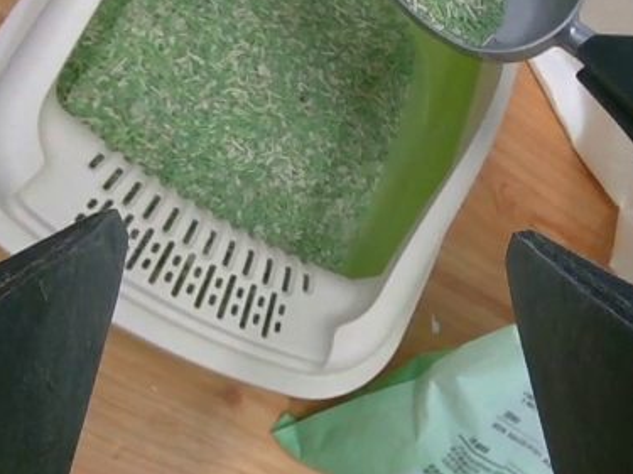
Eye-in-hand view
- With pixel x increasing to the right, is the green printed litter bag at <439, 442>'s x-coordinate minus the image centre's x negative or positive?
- positive
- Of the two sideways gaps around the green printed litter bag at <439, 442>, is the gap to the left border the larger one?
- yes
